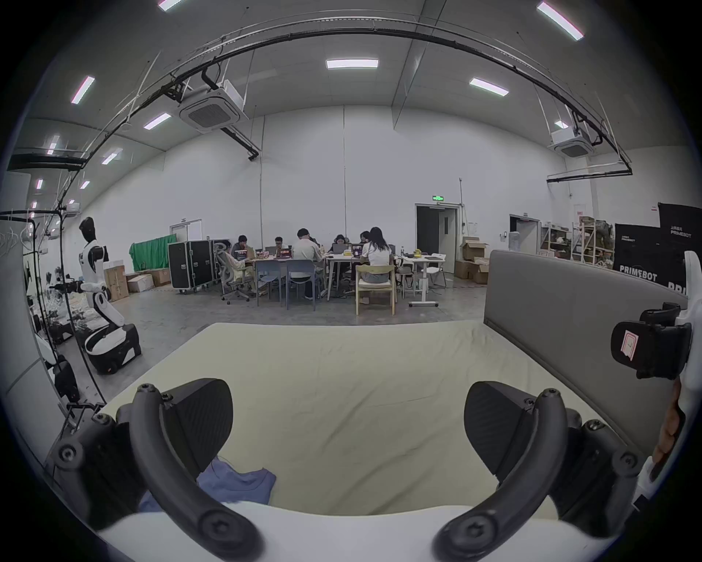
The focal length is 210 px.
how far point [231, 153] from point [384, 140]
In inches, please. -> 193.8 inches
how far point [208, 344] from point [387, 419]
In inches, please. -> 42.8 inches
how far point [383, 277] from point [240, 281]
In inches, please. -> 101.7 inches
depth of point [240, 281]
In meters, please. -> 3.502 meters
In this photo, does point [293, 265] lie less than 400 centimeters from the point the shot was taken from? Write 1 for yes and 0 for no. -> 1
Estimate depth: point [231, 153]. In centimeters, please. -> 525.9 centimeters
